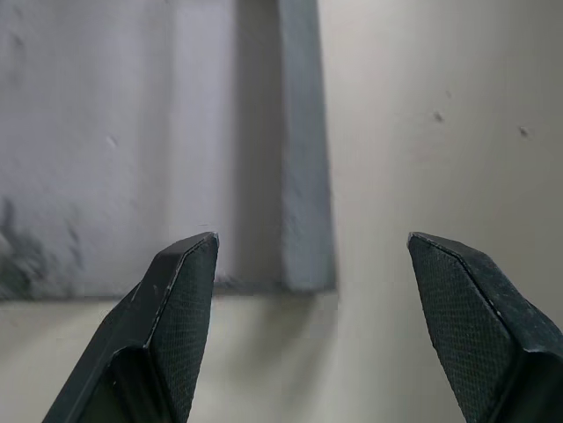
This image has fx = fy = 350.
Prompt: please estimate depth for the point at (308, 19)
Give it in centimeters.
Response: 14.8 centimeters

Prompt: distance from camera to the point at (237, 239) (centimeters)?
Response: 12.7 centimeters

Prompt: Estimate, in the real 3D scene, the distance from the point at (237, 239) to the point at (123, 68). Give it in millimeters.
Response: 89 millimeters

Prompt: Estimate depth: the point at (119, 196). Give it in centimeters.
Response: 12.8 centimeters

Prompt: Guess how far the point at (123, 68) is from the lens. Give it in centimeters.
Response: 14.4 centimeters

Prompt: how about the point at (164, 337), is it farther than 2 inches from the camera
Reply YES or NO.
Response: YES

